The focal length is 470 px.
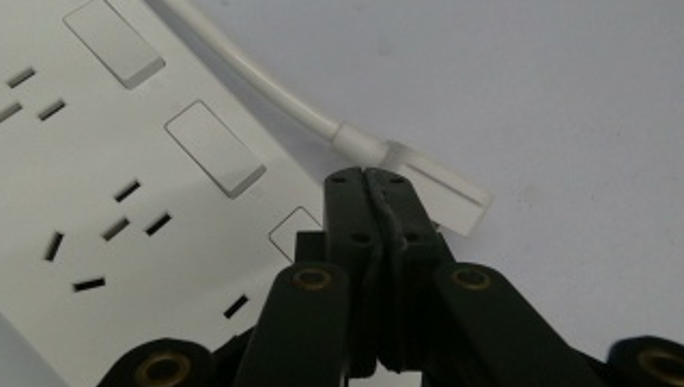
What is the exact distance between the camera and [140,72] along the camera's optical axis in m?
0.14

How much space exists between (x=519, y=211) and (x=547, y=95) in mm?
57

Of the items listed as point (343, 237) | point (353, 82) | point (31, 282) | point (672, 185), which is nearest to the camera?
point (343, 237)

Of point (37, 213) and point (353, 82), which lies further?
point (353, 82)

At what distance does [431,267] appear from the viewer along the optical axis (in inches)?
3.10

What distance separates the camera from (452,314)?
0.220 feet

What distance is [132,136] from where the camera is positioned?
0.440 ft

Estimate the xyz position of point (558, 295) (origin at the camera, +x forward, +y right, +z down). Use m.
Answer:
(0.183, 0.084, 0.040)

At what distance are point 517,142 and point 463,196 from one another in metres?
0.07

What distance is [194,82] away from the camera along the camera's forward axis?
5.65 inches

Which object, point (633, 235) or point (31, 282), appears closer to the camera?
point (31, 282)

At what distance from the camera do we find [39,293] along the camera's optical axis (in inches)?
4.64

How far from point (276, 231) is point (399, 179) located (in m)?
0.05

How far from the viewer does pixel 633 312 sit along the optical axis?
7.44 inches

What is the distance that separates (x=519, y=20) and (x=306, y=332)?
0.20 metres

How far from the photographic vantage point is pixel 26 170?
0.12 m

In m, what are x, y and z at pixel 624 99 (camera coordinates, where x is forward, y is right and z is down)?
(0.219, 0.131, -0.043)

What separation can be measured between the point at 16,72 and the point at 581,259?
20.8cm

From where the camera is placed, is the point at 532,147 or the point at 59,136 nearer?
the point at 59,136

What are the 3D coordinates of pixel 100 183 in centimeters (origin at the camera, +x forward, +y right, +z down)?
(12.9, -6.8, -0.3)

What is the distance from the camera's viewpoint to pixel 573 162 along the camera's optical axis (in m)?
0.20

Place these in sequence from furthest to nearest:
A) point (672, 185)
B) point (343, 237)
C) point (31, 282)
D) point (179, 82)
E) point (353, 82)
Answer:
point (672, 185) → point (353, 82) → point (179, 82) → point (31, 282) → point (343, 237)

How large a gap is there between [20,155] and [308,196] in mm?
81
